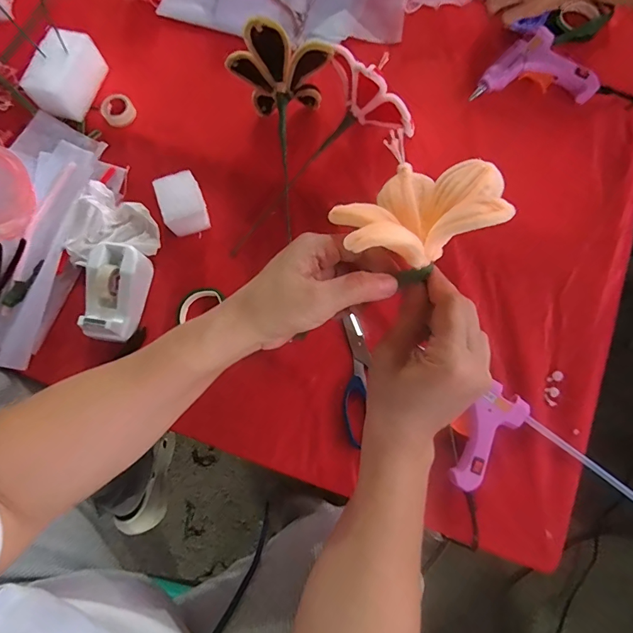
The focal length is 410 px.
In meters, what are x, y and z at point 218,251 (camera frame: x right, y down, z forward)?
(-0.118, -0.078, 0.492)

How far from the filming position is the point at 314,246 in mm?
288

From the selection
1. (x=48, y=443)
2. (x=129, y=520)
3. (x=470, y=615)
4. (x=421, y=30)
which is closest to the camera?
(x=48, y=443)

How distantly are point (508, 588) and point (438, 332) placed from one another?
0.859 meters

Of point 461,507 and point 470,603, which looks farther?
point 470,603

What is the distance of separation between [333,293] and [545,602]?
936mm

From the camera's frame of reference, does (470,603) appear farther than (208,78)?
Yes

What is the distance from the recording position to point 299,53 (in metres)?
0.418

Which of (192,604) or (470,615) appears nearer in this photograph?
(192,604)

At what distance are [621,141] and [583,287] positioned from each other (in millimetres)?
188

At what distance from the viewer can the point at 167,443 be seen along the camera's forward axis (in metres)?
0.870

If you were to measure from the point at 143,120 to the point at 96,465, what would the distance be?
1.342ft

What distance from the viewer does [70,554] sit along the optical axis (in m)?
0.427

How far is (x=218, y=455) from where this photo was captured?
0.927 meters

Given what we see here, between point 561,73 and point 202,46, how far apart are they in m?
0.447

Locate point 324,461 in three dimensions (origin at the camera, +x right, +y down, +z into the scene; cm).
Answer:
(0.8, 14.8, 42.0)

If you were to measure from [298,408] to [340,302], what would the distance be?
0.645ft

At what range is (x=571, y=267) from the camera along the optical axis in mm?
443

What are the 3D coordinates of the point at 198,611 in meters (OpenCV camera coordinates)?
(-0.116, 0.289, 0.403)

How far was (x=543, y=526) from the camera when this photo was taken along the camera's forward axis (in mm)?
397

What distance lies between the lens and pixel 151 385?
285 mm

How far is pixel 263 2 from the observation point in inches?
21.32

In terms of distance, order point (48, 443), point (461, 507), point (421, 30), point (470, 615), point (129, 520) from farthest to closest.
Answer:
1. point (470, 615)
2. point (129, 520)
3. point (421, 30)
4. point (461, 507)
5. point (48, 443)
